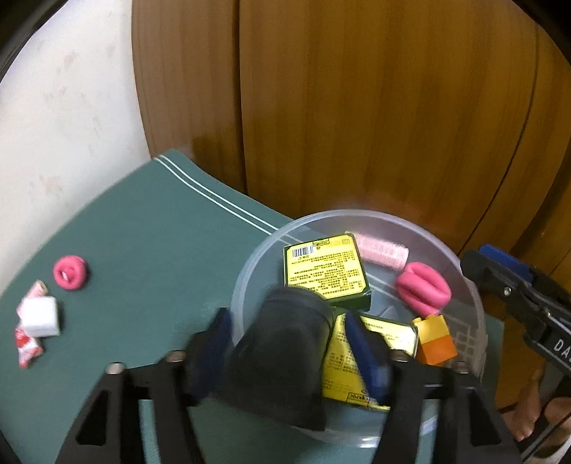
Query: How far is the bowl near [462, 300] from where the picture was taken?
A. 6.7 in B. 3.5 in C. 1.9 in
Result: A.
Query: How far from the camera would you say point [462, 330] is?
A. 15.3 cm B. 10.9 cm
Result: A.
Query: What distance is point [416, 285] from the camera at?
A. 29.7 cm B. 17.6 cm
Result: B.
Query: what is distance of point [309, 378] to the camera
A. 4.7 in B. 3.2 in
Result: B.
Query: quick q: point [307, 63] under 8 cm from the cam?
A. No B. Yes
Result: A.
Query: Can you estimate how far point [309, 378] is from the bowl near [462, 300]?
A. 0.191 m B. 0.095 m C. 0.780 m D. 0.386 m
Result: A.
